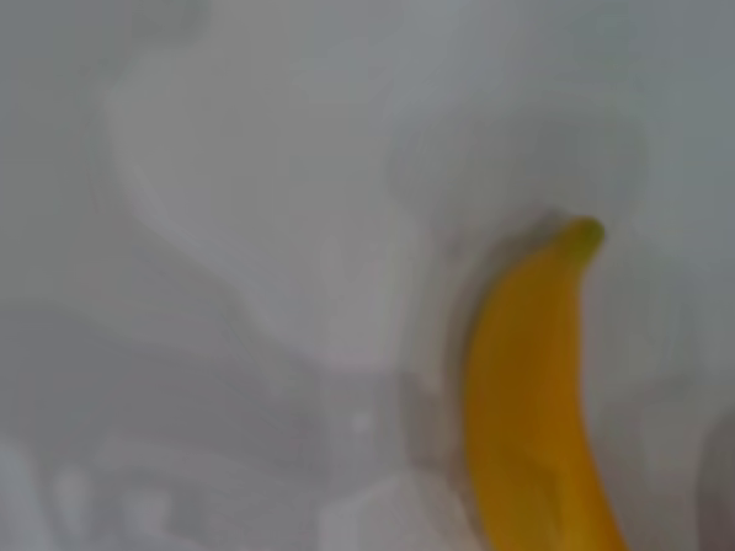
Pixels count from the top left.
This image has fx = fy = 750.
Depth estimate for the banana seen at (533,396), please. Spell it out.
Twenty-three centimetres

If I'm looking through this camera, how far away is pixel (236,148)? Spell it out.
Twenty-two centimetres

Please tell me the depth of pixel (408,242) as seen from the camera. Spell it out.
Twenty-five centimetres

